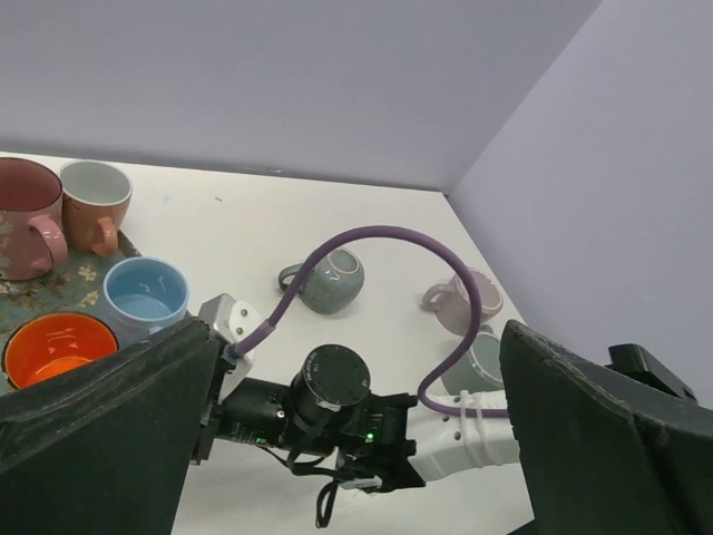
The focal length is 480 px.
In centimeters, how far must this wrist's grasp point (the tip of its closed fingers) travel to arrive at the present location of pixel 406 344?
66.1

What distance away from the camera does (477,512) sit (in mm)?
655

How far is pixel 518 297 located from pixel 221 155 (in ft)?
2.222

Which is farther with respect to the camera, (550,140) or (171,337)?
(550,140)

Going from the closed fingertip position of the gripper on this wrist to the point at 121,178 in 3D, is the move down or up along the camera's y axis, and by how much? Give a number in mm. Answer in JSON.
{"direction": "up", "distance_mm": 129}

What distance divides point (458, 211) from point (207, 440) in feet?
3.027

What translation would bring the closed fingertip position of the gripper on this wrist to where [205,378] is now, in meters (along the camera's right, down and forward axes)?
(-0.044, 0.014, -0.007)

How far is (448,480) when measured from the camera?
2.188ft

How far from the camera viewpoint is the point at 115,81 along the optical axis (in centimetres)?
68.7

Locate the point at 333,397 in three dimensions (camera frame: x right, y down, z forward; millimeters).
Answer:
(-17, 101, 375)

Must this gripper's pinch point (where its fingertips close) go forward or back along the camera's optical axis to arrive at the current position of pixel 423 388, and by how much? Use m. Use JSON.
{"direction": "forward", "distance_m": 0.272}

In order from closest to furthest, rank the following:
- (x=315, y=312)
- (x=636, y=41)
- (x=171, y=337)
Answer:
(x=171, y=337) < (x=315, y=312) < (x=636, y=41)

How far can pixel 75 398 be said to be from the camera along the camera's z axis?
3.36 inches

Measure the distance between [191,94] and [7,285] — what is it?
14.53 inches

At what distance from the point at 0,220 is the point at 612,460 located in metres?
0.591

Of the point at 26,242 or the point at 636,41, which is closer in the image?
the point at 26,242

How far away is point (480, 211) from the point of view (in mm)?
1135

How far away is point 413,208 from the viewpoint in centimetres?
106.7

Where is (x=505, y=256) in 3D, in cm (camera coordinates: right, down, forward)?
(33.6, -2.4, 108.0)

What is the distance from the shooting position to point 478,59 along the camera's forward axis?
893 millimetres

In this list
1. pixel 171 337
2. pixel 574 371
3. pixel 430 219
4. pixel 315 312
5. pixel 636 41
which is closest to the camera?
pixel 574 371

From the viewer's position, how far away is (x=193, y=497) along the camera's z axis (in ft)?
1.677

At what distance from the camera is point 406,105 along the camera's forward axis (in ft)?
3.020

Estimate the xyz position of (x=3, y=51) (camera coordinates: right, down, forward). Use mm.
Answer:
(-437, -267, 608)

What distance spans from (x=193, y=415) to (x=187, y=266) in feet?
1.982

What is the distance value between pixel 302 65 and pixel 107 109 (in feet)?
0.980

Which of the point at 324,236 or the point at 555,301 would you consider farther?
the point at 555,301
